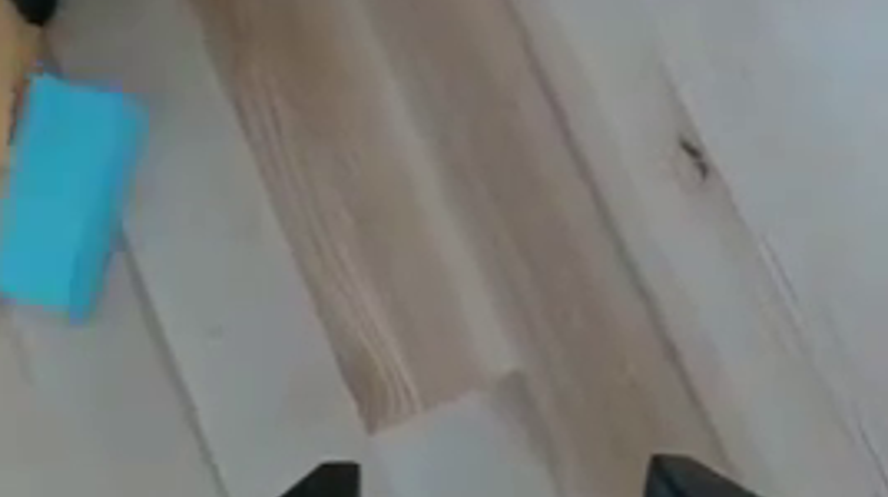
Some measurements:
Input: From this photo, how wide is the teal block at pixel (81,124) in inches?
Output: Around 1.3 in across.
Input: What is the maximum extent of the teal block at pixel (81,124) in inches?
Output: About 2.3 in.
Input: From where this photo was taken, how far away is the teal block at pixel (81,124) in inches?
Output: Roughly 11.4 in from the viewpoint.
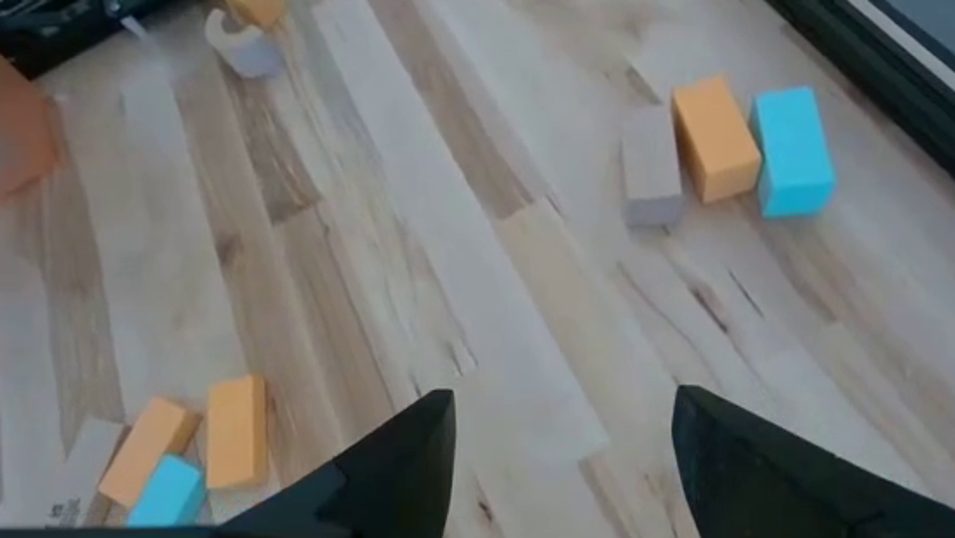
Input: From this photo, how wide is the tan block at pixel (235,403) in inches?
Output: Around 1.3 in across.
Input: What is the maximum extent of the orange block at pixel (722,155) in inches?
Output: About 2.6 in.
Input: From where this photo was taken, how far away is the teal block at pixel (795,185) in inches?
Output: Roughly 11.2 in from the viewpoint.
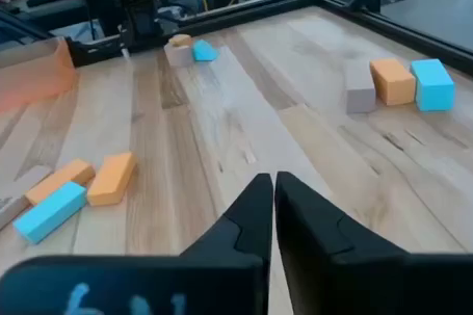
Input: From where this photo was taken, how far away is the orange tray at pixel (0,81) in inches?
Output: Roughly 21.1 in from the viewpoint.
